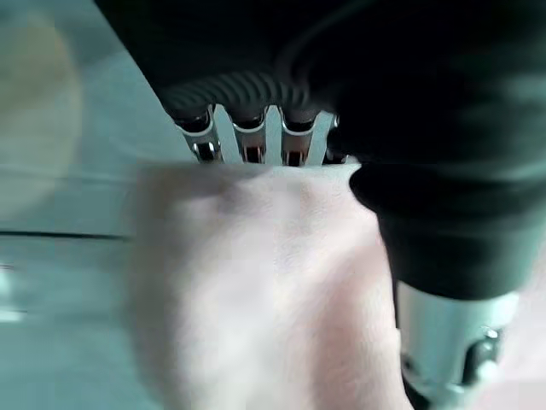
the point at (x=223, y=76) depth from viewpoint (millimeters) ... 74
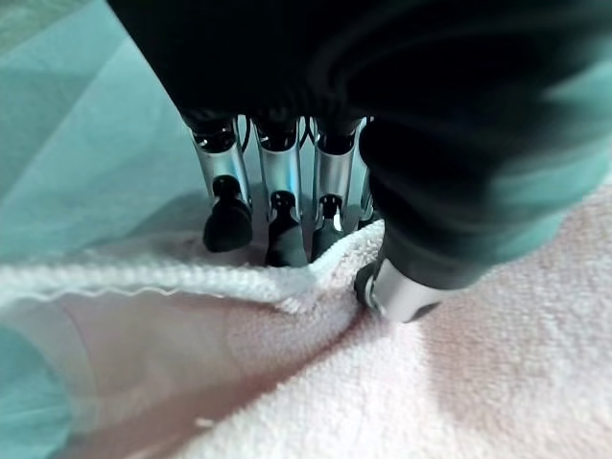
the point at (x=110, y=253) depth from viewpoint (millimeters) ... 174
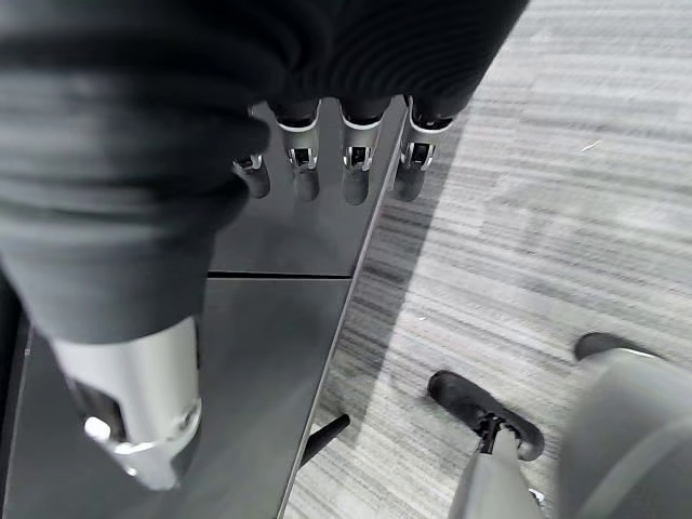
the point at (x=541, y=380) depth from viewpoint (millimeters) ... 550
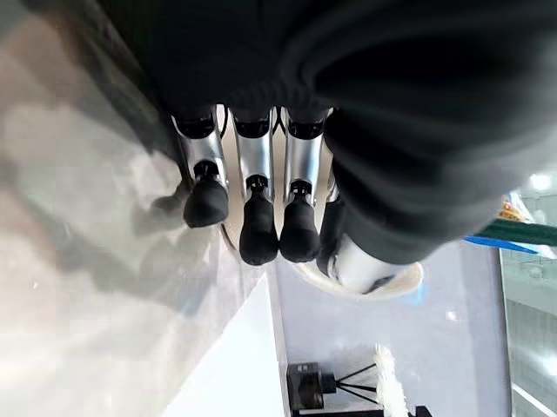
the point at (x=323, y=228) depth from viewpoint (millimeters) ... 139
